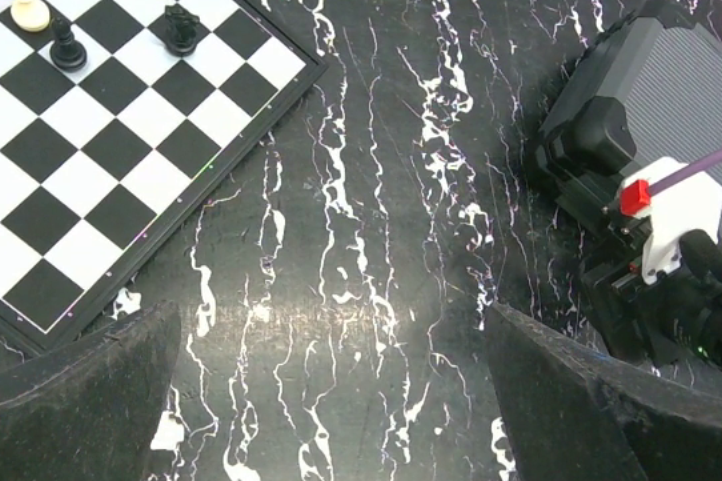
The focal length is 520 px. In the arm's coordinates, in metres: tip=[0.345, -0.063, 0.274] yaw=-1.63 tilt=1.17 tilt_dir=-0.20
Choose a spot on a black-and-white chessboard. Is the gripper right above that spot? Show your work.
Black-and-white chessboard: pixel (59, 176)
Where the gripper would land: (222, 365)
Error right in the image ≈ -0.122 m
Error up in the image ≈ 0.122 m
Image right, in the arm's axes = (cos(yaw), sin(yaw)) = (cos(-1.63), sin(-1.63)) = (-0.059, -0.998)
Image up, in the arm's axes = (-sin(yaw), cos(yaw)) = (0.998, -0.059)
Move = error right × image right + error up × image up = -0.122 × (-0.059, -0.998) + 0.122 × (0.998, -0.059) = (0.129, 0.115) m
New position = tip + move = (0.345, -0.063) + (0.129, 0.115) = (0.474, 0.052) m
Length of the move = √(0.129² + 0.115²) = 0.173 m
Lined up (within 0.02 m)? 0.173 ≥ 0.02, so no
